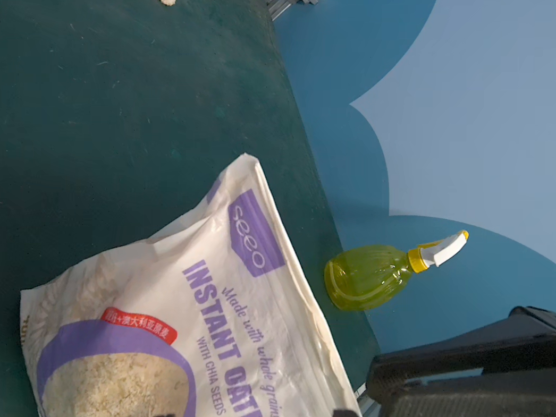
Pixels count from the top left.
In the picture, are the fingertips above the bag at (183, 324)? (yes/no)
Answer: No
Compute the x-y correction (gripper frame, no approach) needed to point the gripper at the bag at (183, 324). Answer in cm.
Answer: Left 3.4 cm, then down 3.0 cm
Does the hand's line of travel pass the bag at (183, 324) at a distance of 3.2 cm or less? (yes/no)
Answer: No
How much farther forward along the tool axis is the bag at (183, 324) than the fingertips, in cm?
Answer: ~6.4 cm
